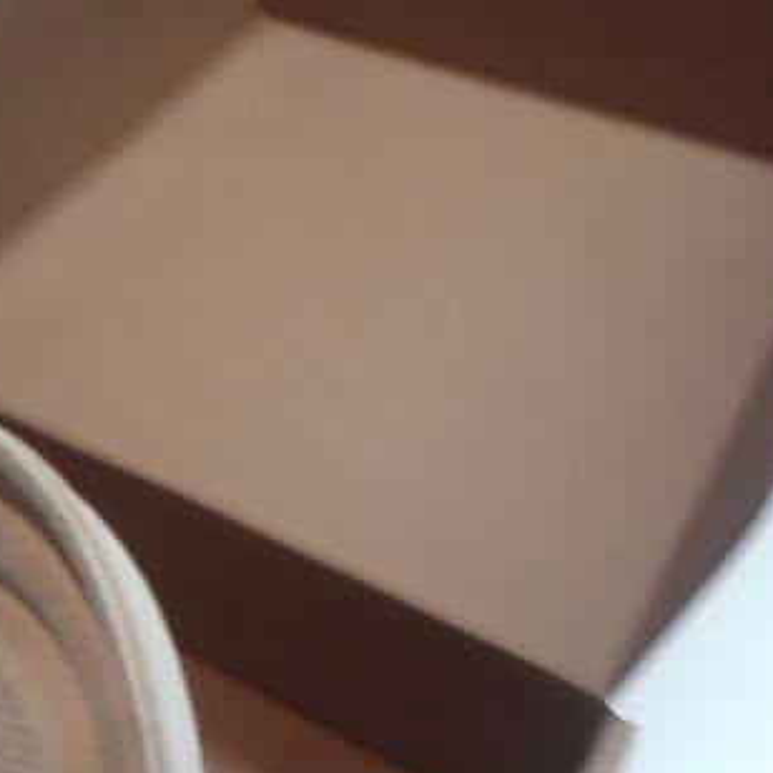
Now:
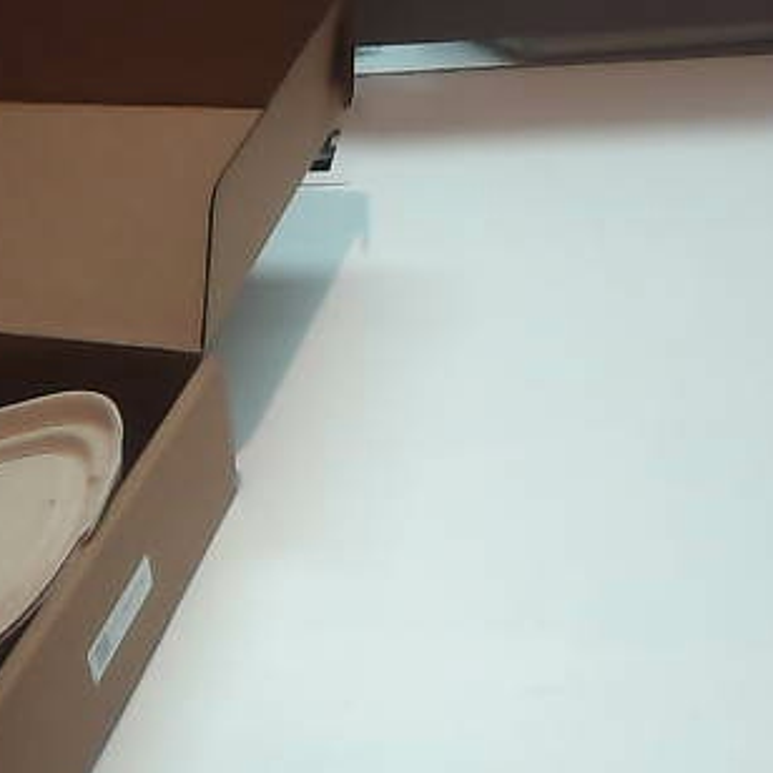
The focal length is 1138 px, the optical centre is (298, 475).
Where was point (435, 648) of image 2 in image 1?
out of view
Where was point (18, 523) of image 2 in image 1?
out of view
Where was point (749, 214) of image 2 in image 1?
out of view
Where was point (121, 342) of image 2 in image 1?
[459, 630]
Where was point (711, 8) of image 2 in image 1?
out of view
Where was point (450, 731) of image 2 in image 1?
out of view
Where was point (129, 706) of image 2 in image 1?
out of view
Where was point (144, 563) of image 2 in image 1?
out of view
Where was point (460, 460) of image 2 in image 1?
out of view
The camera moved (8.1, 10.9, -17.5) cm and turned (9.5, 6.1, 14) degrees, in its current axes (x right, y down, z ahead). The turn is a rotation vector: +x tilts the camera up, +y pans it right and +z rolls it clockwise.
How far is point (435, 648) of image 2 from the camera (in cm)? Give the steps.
Same point in image 1: out of view, so can't triangulate
Estimated depth ≈ 35.9 cm
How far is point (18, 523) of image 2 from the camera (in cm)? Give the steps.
Same point in image 1: out of view, so can't triangulate
Estimated depth ≈ 35.0 cm
